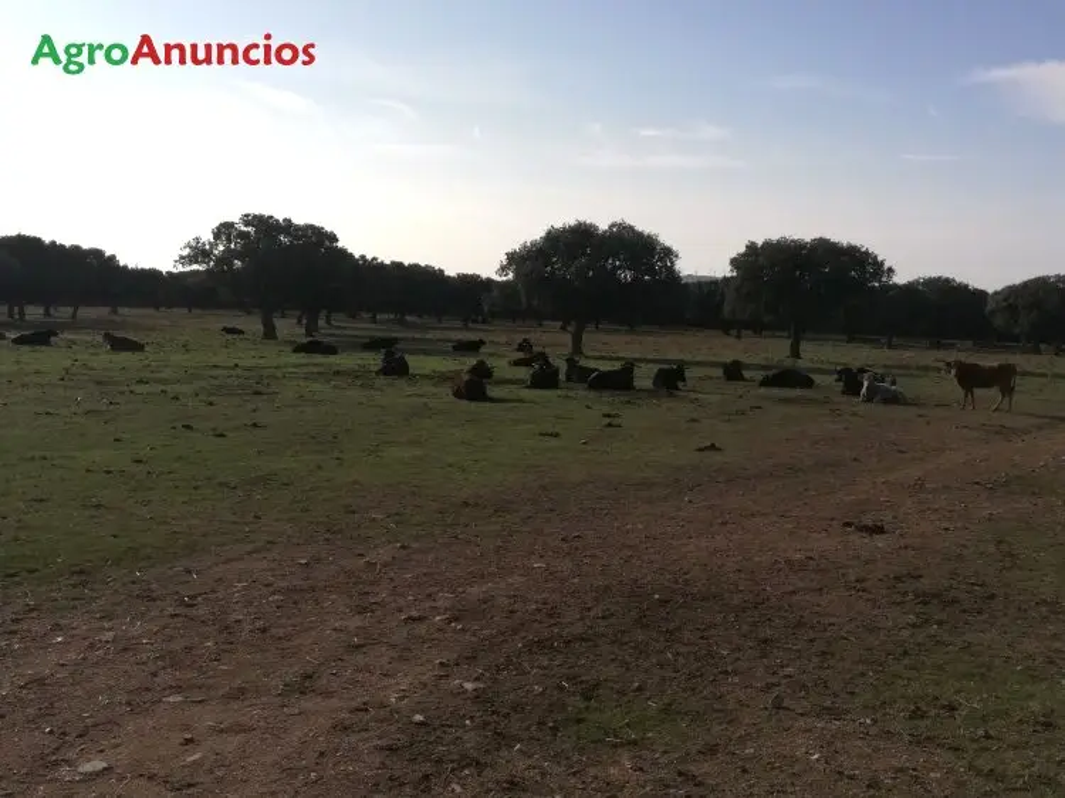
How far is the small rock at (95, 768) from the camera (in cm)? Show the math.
Endpoints: (76, 771), (110, 765)
True span: about 20.3 cm
Span in pixels = sqrt((110 - 76)^2 + (771 - 765)^2) = 35 px
Focal length: about 990 px
Distance from the camera = focal length * true span / span in pixels = 990 * 20.3 / 35 = 574.2 cm
